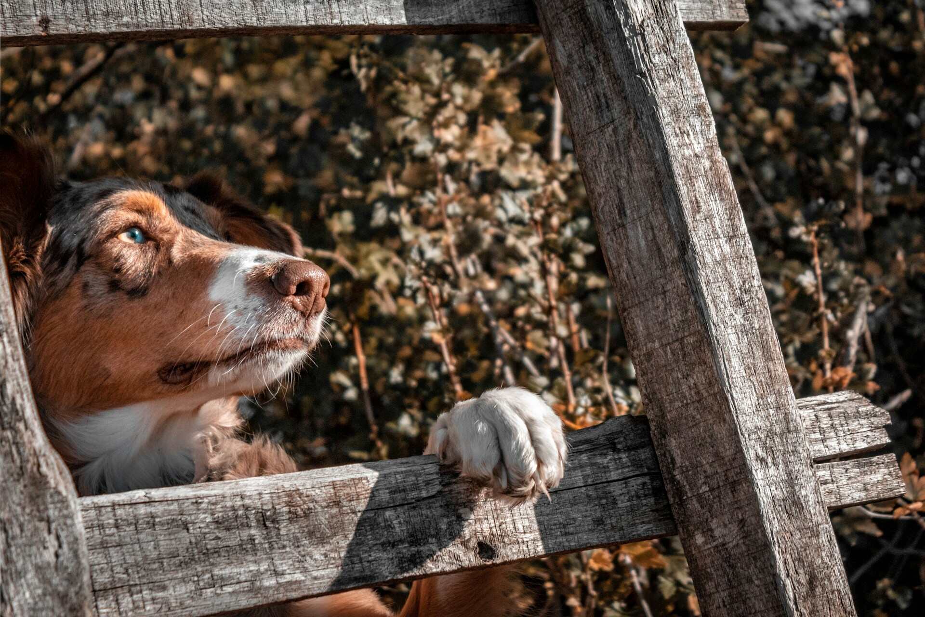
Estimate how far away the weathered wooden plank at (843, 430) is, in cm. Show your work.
Opposite edges: (805, 430), (889, 415)
True size ≈ 16.7 cm
Apparent size = sqrt((889 - 805)^2 + (430 - 415)^2) = 85 px
Focal length ≈ 890 px
Distance = focal length * true size / apparent size = 890 * 16.7 / 85 = 174.9 cm
